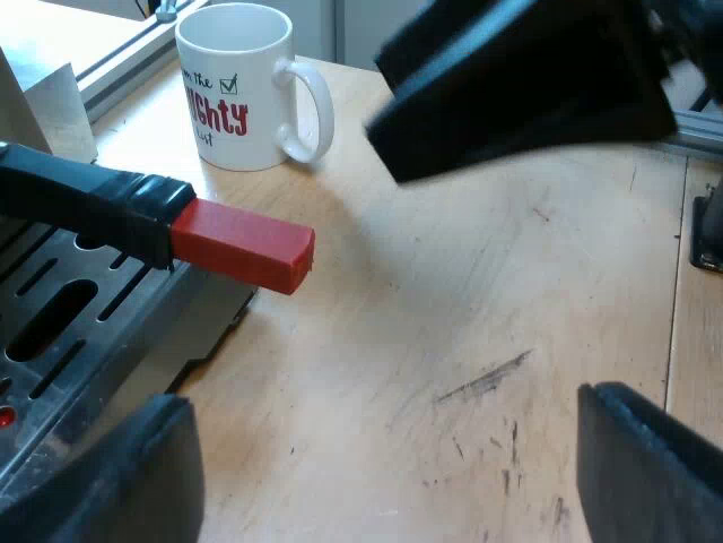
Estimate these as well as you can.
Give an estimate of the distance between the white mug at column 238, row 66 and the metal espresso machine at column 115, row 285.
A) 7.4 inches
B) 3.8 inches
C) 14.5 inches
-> A) 7.4 inches
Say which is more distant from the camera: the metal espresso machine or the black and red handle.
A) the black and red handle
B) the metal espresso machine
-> B) the metal espresso machine
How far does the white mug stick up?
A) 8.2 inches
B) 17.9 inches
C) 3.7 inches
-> C) 3.7 inches
